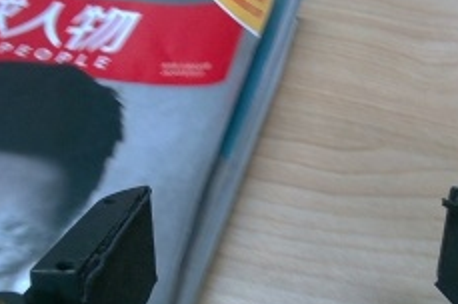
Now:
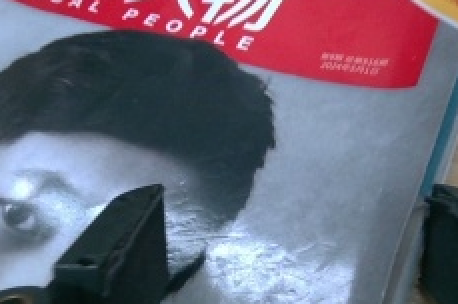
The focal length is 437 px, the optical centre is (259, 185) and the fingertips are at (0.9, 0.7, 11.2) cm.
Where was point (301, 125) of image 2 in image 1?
[143, 120]
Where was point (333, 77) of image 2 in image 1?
[169, 81]
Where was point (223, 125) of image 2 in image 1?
[83, 128]
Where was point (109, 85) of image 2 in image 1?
out of view
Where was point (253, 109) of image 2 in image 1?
[106, 113]
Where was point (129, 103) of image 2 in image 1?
[3, 120]
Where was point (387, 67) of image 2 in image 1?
[207, 68]
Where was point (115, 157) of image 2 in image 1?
out of view
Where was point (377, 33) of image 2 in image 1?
[203, 43]
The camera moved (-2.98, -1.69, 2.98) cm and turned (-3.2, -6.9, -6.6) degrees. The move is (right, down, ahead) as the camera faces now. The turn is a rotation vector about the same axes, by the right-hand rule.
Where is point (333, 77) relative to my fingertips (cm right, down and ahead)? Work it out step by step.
Same point in image 1: (169, 81)
Lens distortion: small
With the camera's turn undone = (169, 81) rotated by (3.2, 6.9, 6.6) degrees = (236, 50)
Disparity in x = 236 - 333 = -97 px
Pixels from centre = 236 - 259 = -23 px
Depth = (focal length · move right - pixels from centre · move ahead) / disparity = (437 · (-2.98) - (-23) · 2.98) / (-97) = (-1302.26 - (-68.54)) / (-97) = -1233.72 / (-97) = 12.7 cm
Right of the camera = (x - centre x) · depth / focal length = (333 - 259) · 12.7 / 437 = 2.2 cm
Down from the camera = (y - centre y) · depth / focal length = (77 - 185) · 12.7 / 437 = -3.1 cm
Offset = (right, down, depth) - fingertips = (2.2, -3.1, 12.7) - (0.9, 0.7, 11.2) = (1.3, -3.8, 1.5) cm
Is that point where the fingertips would close? no
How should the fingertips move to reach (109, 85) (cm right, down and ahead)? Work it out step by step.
Same point in image 1: out of view, so can't triangulate
Depth ≈ 14.2 cm
Right of the camera = (x - centre x) · depth / focal length = (109 - 259) · 14.2 / 437 = -4.9 cm
Down from the camera = (y - centre y) · depth / focal length = (85 - 185) · 14.2 / 437 = -3.2 cm
Offset = (right, down, depth) - fingertips = (-4.9, -3.2, 14.2) - (0.9, 0.7, 11.2) = (-5.8, -3.9, 3.0) cm
Is that point where the fingertips would close? no
